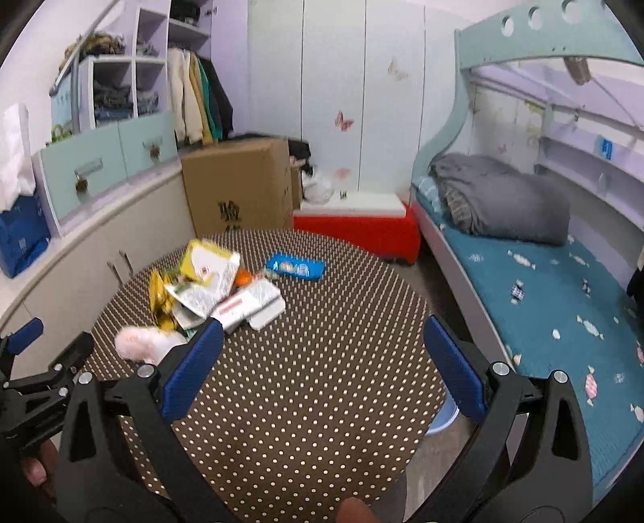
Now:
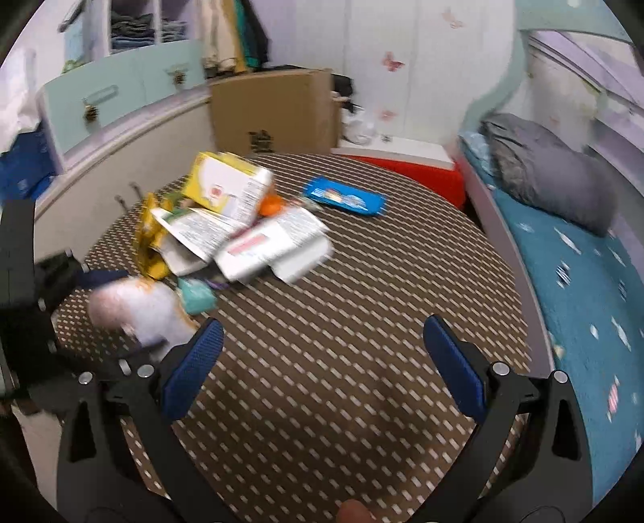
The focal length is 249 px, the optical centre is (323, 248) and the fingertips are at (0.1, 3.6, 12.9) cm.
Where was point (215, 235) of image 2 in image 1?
[209, 301]
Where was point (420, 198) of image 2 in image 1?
[355, 260]
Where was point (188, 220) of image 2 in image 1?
[190, 292]
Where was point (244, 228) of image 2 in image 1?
[227, 296]
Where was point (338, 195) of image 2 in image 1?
[291, 266]
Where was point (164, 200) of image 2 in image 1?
[164, 275]
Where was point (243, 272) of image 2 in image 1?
[229, 325]
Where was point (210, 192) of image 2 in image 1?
[201, 271]
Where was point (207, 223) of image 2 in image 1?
[202, 294]
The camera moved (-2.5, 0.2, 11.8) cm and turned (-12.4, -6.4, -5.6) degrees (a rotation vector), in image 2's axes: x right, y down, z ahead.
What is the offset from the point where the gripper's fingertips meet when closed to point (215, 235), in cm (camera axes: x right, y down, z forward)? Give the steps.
Match in image 1: (209, 301)
Lens distortion: too large to triangulate
Depth: about 20.0 cm
Right of the camera: about -9.3 cm
Down from the camera: about -1.1 cm
Offset = (right, down, depth) - fingertips = (-9.3, -1.1, 20.0) - (0.1, 3.6, 12.9) = (-9.4, -4.7, 7.1) cm
Between the fingers? no
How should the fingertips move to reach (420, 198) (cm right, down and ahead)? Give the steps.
Match in image 1: (355, 260)
Lens distortion: too large to triangulate
Depth: about 32.7 cm
Right of the camera: about 13.6 cm
Down from the camera: about -7.1 cm
Offset = (right, down, depth) - fingertips = (13.6, -7.1, 32.7) - (0.1, 3.6, 12.9) = (13.5, -10.7, 19.8) cm
Between the fingers? no
